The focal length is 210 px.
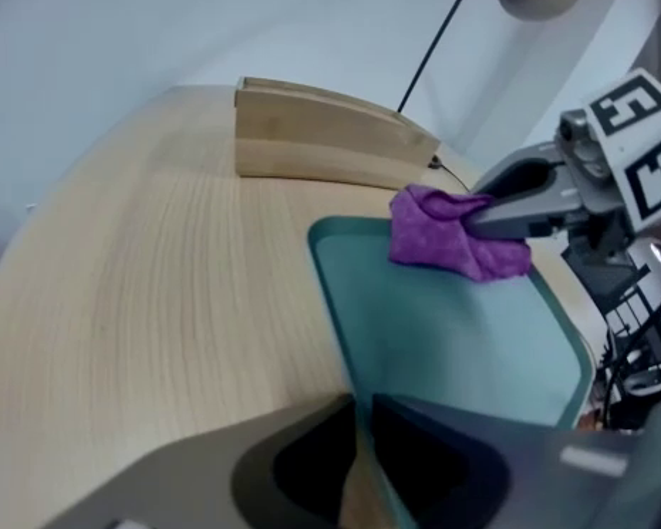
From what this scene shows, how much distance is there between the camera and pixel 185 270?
124 millimetres

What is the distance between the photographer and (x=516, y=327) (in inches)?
6.63

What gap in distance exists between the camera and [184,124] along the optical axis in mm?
276

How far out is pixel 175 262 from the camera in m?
0.13

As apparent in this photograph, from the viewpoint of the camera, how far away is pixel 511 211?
0.14 meters

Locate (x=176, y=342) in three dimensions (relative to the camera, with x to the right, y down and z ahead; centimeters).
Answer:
(-8.2, 3.8, 9.6)

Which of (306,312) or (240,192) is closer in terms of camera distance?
(306,312)

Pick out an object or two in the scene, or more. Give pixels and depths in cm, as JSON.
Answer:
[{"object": "cloth", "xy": [448, 233], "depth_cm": 17.0}]

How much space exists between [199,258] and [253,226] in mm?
49

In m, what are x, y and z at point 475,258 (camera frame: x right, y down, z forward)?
(0.131, -0.009, 0.171)

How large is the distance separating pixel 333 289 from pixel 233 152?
0.22m

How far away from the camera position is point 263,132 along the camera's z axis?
17.9 centimetres

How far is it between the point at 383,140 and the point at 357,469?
286 mm

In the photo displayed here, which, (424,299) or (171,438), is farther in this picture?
(424,299)

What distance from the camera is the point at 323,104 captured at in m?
0.17

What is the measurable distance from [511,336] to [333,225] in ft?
0.65

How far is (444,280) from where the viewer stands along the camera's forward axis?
0.594 ft

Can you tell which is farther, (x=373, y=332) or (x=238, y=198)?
(x=238, y=198)
